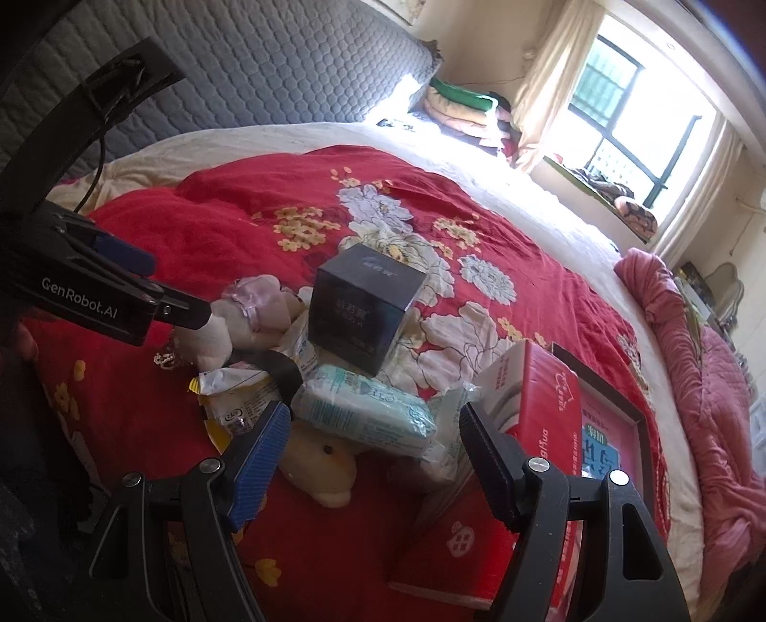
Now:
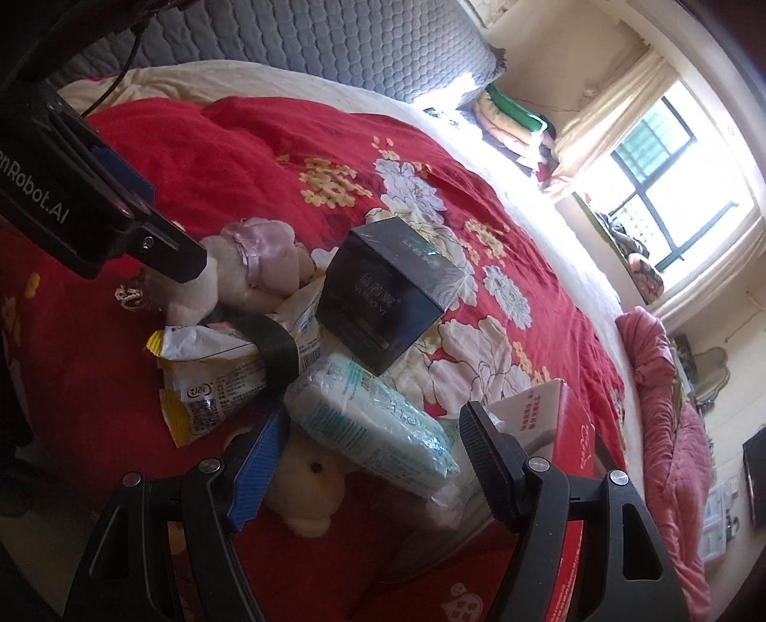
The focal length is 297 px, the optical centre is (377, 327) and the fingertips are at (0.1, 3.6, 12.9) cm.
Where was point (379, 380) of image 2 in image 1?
[367, 377]
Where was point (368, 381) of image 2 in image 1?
[351, 378]
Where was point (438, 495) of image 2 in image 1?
[427, 454]
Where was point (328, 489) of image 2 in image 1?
[342, 465]
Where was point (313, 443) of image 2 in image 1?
[321, 432]
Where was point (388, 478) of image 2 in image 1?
[381, 446]
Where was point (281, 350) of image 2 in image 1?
[285, 372]
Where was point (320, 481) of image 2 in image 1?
[333, 459]
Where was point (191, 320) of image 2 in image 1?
[216, 365]
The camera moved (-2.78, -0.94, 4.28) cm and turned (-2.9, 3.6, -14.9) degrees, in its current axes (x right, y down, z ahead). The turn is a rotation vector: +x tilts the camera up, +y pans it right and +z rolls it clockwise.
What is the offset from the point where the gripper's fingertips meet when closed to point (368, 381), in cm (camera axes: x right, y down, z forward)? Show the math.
Match in image 1: (351, 378)
Lens distortion: small
Without the rotation = (351, 378) rotated by (2.9, -3.6, 14.9) degrees = (322, 352)
Disparity in x = 322 - 368 = -46 px
Pixels from centre = 322 - 377 = -55 px
Depth = (focal length · move right - pixels from centre · move ahead) / disparity = (297 · (-2.78) - (-55) · 4.28) / (-46) = (-825.66 - (-235.4)) / (-46) = -590.26 / (-46) = 12.8 cm
Right of the camera = (x - centre x) · depth / focal length = (368 - 377) · 12.8 / 297 = -0.4 cm
Down from the camera = (y - centre y) · depth / focal length = (381 - 327) · 12.8 / 297 = 2.3 cm
Offset = (right, down, depth) - fingertips = (-0.4, 2.3, 12.8) - (0.1, 3.6, 12.9) = (-0.5, -1.3, -0.1) cm
Between the fingers? maybe
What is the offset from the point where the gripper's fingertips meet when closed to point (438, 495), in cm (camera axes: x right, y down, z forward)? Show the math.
Match in image 1: (427, 454)
Lens distortion: too large to triangulate
Depth by eye ≈ 12.0 cm
Right of the camera ≈ 2.8 cm
Down from the camera ≈ 7.8 cm
Offset = (right, down, depth) - fingertips = (2.8, 7.8, 12.0) - (0.1, 3.6, 12.9) = (2.7, 4.2, -0.9) cm
Between the fingers? no
